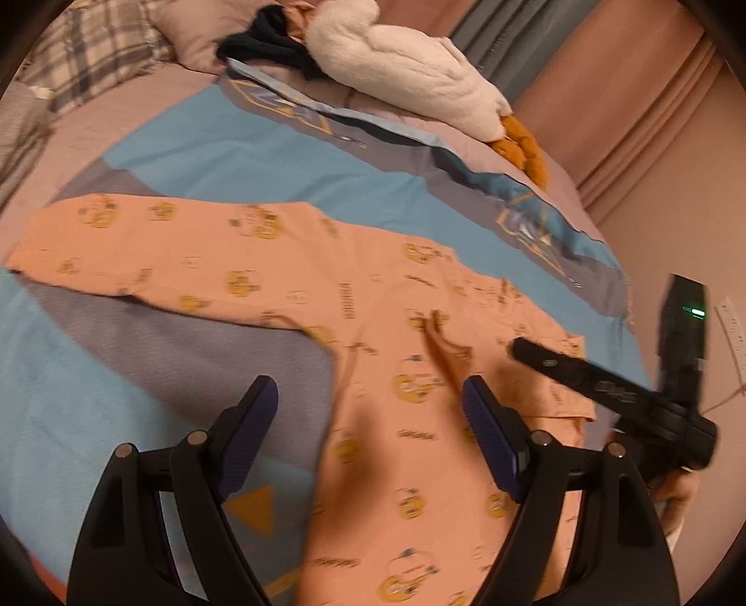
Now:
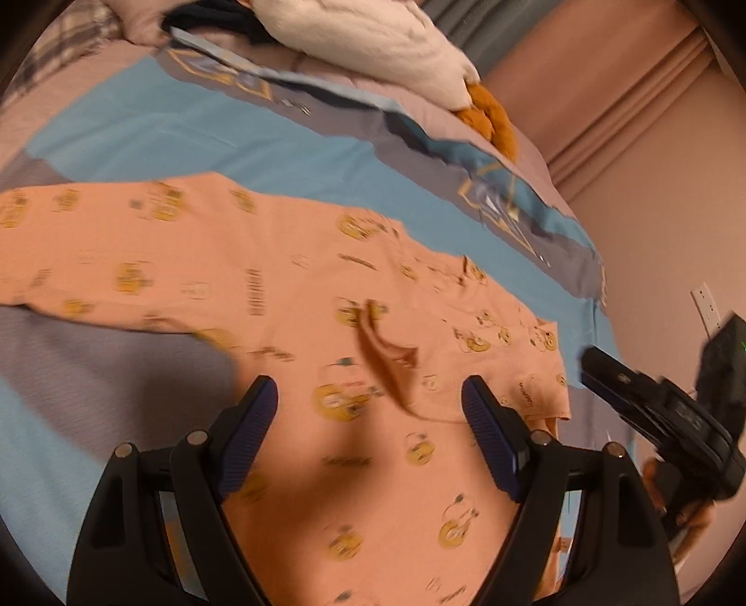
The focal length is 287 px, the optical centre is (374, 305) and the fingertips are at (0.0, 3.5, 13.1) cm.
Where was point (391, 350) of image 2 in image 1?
[455, 348]
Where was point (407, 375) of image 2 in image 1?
[464, 371]
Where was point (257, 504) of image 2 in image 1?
[348, 465]
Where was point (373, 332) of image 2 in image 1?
[438, 335]
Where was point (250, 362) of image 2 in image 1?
[346, 354]
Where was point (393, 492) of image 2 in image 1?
[450, 463]
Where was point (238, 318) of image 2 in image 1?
[335, 319]
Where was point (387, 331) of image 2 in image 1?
[448, 335]
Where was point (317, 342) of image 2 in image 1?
[394, 341]
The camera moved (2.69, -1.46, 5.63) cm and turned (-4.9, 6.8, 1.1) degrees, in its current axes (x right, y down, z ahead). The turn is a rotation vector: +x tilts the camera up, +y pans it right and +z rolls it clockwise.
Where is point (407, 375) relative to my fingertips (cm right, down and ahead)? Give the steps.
In image 1: (464, 371)
Lens distortion: small
Corrected for the turn = (464, 371) rotated by (4.9, -6.8, -1.1) degrees = (428, 343)
Disparity in y = 343 - 375 = -32 px
Pixels from centre = 343 - 305 = 38 px
Depth = (focal length * move down - pixels from centre * move ahead) / disparity = (287 * (-1.46) - 38 * 5.63) / (-32) = (-419.02 - 213.94) / (-32) = -632.96 / (-32) = 19.8 cm
Right of the camera: about 2.3 cm
Down from the camera: about 5.0 cm
Offset = (right, down, depth) - fingertips = (2.3, 5.0, 19.8) - (0.0, 3.5, 13.1) = (2.3, 1.5, 6.7) cm
Between the fingers? no
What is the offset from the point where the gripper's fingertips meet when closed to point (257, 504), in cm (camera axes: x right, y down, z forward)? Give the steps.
In image 1: (348, 465)
Lens distortion: too large to triangulate
Depth: about 11.7 cm
Right of the camera: about -6.3 cm
Down from the camera: about 10.7 cm
Offset = (right, down, depth) - fingertips = (-6.3, 10.7, 11.7) - (0.0, 3.5, 13.1) = (-6.3, 7.2, -1.4) cm
Between the fingers? no
